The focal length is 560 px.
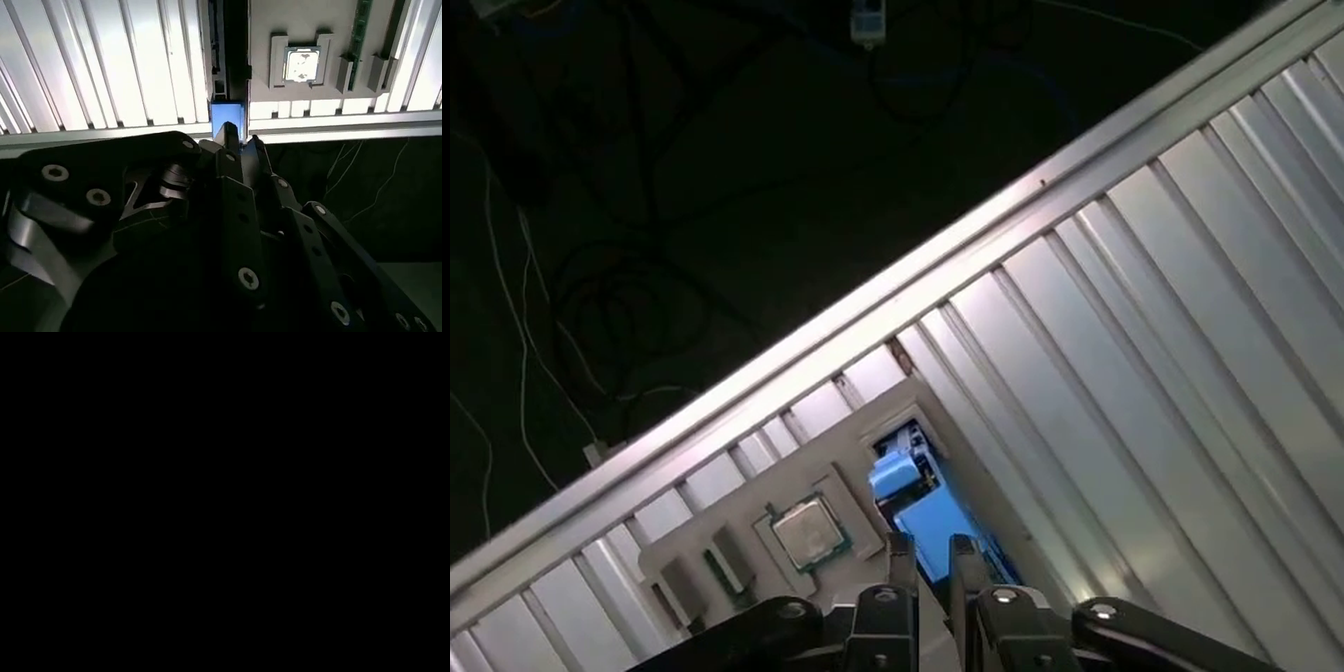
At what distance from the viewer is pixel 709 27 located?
1.20 m

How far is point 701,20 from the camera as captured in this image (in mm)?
1200

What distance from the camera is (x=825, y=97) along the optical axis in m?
1.20

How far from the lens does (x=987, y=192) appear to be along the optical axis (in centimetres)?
119.3

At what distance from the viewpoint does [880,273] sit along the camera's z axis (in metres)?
0.35

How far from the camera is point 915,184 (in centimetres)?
119.3

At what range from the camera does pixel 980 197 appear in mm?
1194

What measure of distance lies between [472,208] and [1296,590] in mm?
1538

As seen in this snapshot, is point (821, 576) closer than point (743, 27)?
Yes

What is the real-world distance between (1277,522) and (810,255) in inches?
39.08

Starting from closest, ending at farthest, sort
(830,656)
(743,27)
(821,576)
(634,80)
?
(830,656) → (821,576) → (634,80) → (743,27)

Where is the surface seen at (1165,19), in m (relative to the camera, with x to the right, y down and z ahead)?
(0.579, -0.683, 1.201)

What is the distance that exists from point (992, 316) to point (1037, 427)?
73 millimetres

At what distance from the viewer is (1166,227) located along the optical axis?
348 mm

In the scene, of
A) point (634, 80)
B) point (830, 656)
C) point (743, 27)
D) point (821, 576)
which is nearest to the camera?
point (830, 656)

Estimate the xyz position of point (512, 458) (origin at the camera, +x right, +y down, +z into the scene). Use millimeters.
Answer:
(-842, 266, 1208)

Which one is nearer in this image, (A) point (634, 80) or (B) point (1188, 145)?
(B) point (1188, 145)

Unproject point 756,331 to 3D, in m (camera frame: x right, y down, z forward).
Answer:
(-0.298, -0.009, 1.192)

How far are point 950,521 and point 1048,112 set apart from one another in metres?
1.18

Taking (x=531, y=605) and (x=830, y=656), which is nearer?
(x=830, y=656)

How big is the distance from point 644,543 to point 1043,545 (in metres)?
0.25

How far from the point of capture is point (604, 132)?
120.8 cm

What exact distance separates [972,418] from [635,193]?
1114 mm
